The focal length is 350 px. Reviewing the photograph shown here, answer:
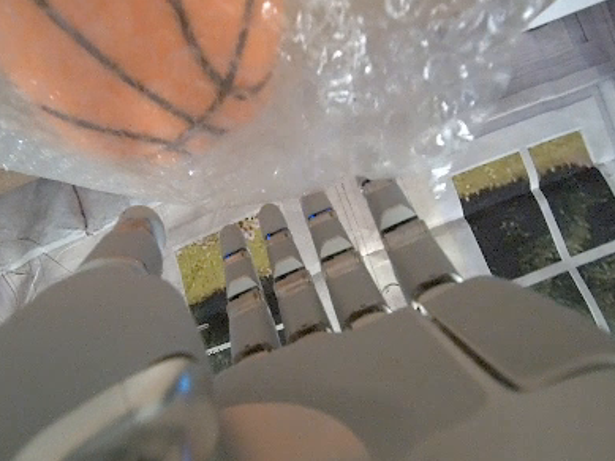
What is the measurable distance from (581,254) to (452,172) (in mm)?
161

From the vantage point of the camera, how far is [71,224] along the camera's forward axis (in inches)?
18.15

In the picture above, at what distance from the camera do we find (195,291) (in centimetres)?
43.4

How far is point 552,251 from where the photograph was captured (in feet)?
1.39

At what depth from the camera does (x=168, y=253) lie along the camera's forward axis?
448 mm

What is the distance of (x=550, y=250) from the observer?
1.392 ft

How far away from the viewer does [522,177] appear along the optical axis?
43.6 cm

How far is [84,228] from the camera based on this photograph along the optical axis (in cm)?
46.0

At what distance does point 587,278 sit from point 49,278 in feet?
2.21

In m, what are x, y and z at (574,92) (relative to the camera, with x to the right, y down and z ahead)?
(0.308, -0.148, 0.458)

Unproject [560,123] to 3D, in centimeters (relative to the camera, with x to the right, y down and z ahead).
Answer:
(29.0, -11.3, 45.1)

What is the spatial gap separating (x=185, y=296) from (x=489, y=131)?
40.9 centimetres

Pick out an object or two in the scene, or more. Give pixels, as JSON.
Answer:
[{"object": "bubble wrap", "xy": [403, 63]}, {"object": "ball", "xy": [127, 32]}]

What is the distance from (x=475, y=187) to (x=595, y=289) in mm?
161

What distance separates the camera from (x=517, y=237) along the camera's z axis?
0.42 meters
